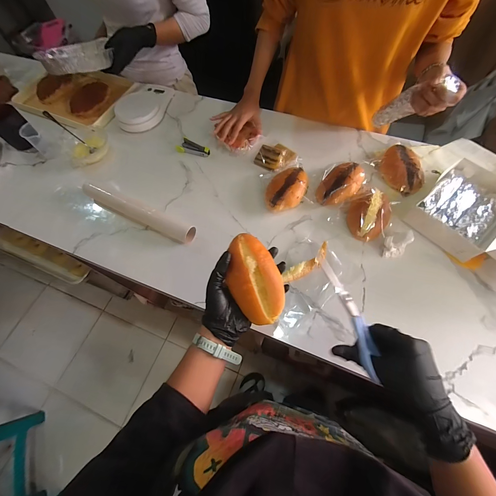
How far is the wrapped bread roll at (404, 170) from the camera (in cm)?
60.6
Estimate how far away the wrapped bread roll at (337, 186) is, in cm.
59.3
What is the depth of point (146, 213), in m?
0.574
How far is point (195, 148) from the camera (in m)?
0.675
